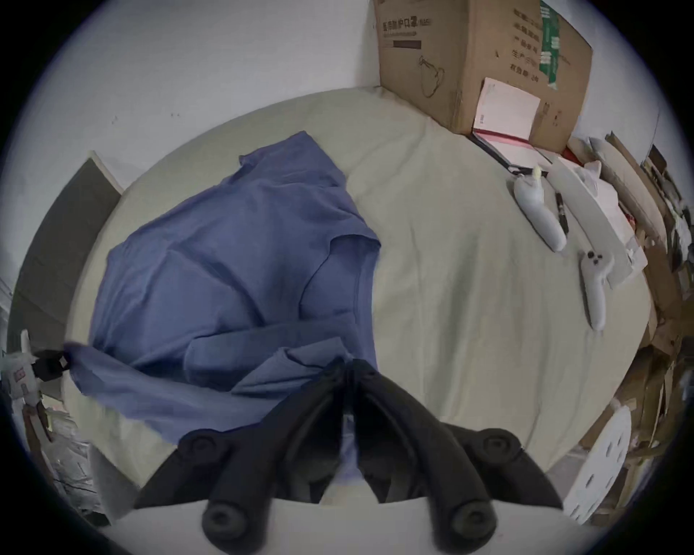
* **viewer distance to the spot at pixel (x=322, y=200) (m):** 0.236
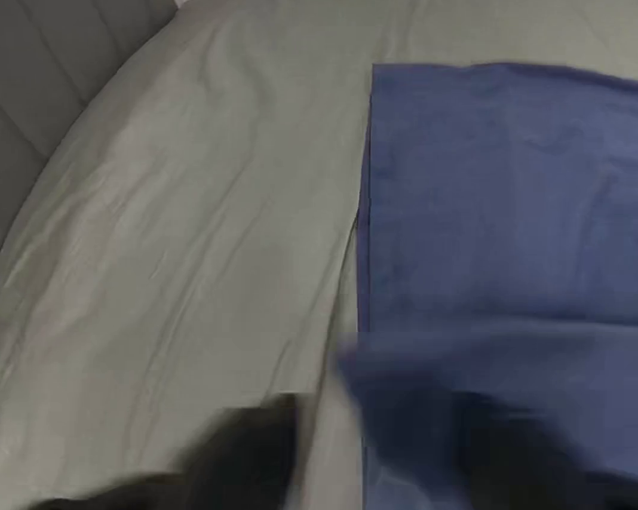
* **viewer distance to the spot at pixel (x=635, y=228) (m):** 0.169
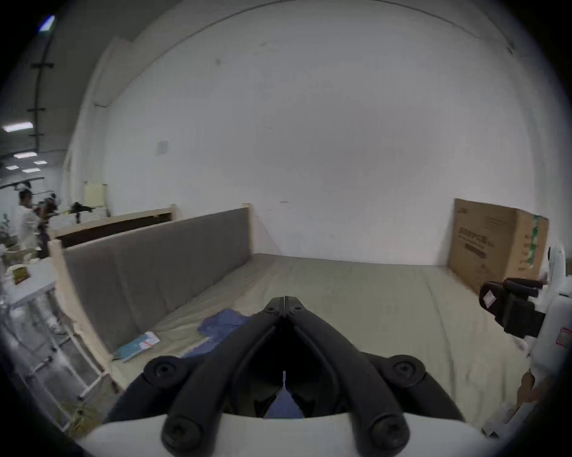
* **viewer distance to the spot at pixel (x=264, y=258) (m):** 1.220
